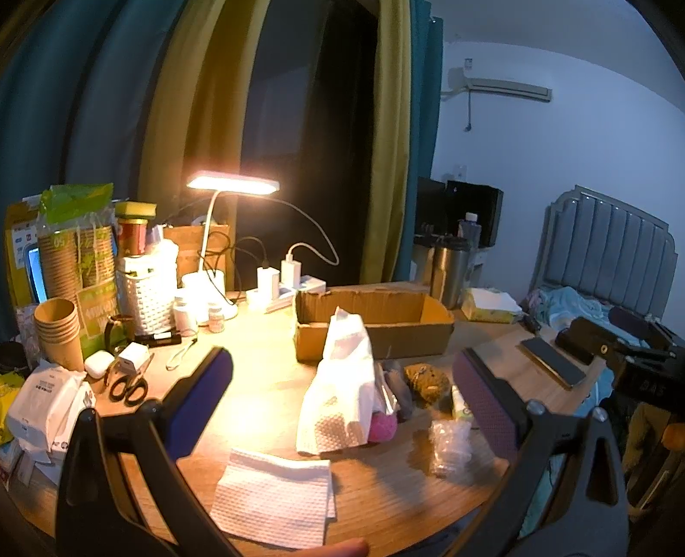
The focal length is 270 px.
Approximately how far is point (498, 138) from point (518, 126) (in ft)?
0.748

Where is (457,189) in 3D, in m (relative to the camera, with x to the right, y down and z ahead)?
(0.885, -0.687, 1.824)

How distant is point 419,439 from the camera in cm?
25.7

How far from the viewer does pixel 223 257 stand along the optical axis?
0.531 metres

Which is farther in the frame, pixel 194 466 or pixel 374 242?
pixel 374 242

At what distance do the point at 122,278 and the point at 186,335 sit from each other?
0.149 meters

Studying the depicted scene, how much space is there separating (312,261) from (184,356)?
2.713ft

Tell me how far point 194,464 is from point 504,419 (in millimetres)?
272

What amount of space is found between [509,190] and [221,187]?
217.1 cm

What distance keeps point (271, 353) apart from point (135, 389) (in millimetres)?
223

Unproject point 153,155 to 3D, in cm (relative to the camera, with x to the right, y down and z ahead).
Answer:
(-42.7, -27.8, 43.7)

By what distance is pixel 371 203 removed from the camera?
1091 mm

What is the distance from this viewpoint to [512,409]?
63 millimetres

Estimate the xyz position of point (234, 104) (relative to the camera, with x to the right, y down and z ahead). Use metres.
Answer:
(-0.260, -0.417, 0.495)

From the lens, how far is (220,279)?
49.1 cm

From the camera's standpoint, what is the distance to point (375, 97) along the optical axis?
3.136ft

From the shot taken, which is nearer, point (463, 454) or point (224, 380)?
point (224, 380)

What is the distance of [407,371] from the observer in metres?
0.345

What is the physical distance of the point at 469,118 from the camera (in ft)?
5.922

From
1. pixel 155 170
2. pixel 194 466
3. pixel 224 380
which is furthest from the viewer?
pixel 155 170

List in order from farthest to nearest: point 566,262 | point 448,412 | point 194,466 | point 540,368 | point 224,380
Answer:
point 566,262 > point 540,368 > point 448,412 > point 194,466 > point 224,380

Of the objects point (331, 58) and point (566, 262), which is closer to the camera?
point (331, 58)

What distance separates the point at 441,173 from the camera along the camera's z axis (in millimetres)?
2035
